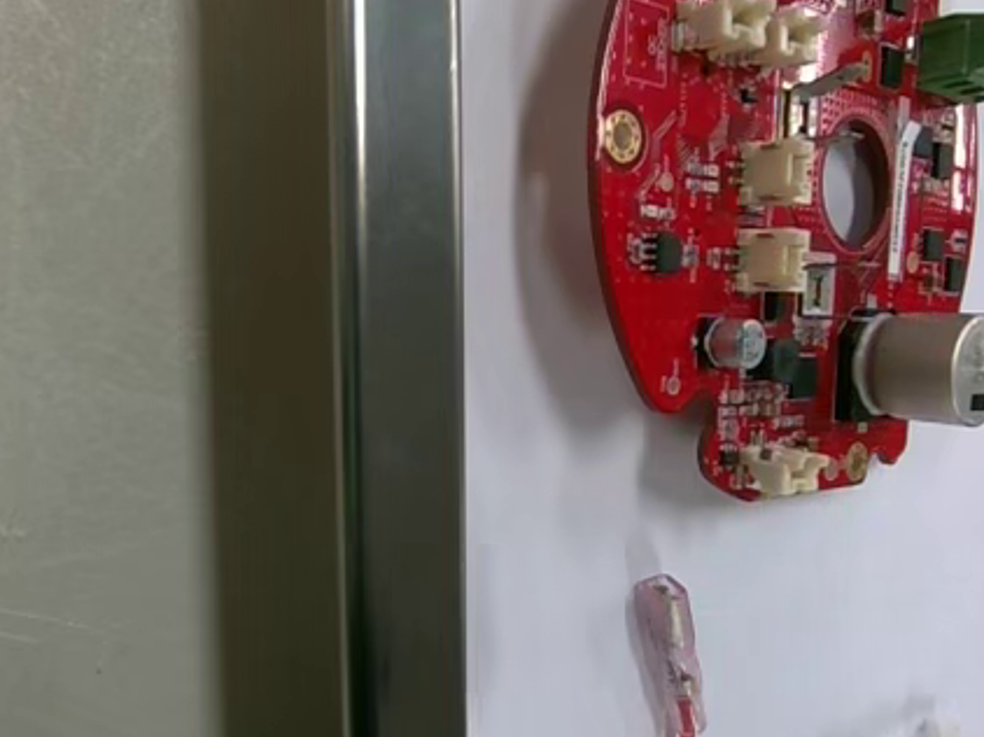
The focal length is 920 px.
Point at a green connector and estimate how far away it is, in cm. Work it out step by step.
Position in the image: (961, 59)
Opposite edges: (958, 15), (958, 101)
Size in the image = 101 - 15 = 86 px
Actual size ≈ 1.3 cm
Distance from the camera = focal length * actual size / size in the image = 920 * 1.3 / 86 = 13.9 cm
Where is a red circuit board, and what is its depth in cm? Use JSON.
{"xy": [696, 127], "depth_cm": 12.4}
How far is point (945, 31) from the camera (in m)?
0.15
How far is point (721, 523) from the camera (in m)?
0.14
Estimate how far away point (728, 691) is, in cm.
14.5
